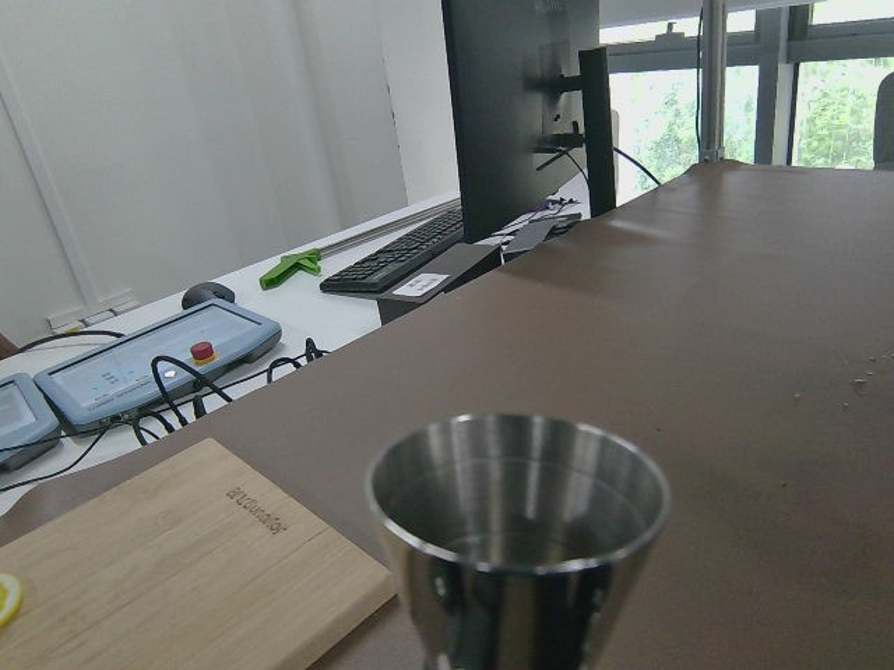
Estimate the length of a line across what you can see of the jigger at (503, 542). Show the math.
Physical span ≈ 8.7 cm
Edge pixels: (383, 542), (651, 542)
Span in the image = 651 - 383 = 268 px
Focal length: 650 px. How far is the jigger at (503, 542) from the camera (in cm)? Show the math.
Distance from the camera = focal length × physical span / span in the image = 650 × 8.7 / 268 = 21.1 cm
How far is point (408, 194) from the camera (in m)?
2.320
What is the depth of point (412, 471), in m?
0.225
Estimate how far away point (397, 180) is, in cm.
231.5
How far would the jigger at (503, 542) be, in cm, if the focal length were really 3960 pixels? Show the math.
Distance from the camera = focal length × physical span / span in the image = 3960 × 8.7 / 268 = 128.6 cm
